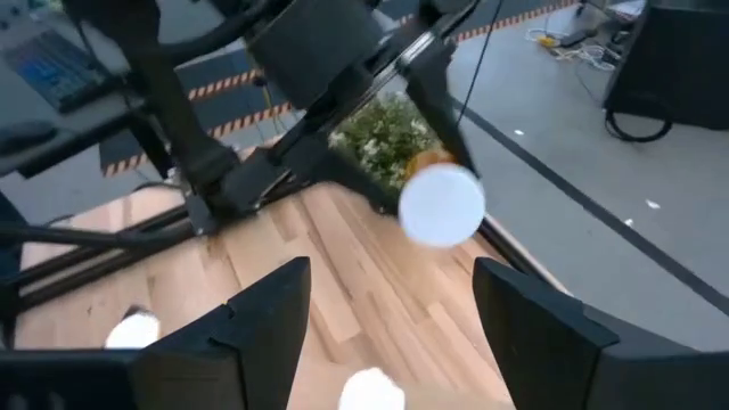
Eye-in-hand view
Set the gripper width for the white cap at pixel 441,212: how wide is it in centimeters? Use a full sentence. The true width of the white cap at pixel 441,212 is 5 centimetres.
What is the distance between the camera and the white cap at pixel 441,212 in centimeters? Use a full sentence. The distance between the camera and the white cap at pixel 441,212 comes out to 20 centimetres.
